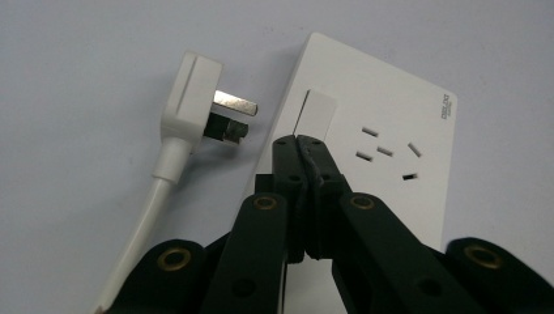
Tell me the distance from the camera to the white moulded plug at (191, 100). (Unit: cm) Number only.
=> 10.8
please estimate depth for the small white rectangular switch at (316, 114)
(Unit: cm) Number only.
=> 12.4
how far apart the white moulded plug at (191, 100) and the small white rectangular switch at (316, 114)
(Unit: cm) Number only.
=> 5.3
